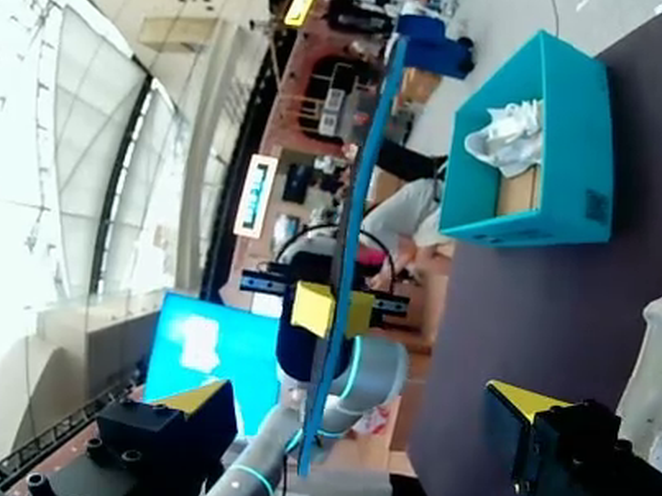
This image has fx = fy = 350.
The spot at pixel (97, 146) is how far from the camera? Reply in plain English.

Somewhere near 4.57 m.

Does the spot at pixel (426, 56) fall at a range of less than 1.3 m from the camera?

No

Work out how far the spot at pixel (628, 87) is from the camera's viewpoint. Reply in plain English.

I'd estimate 0.33 m.

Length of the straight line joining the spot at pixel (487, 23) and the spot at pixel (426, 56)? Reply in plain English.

approx 0.75 m

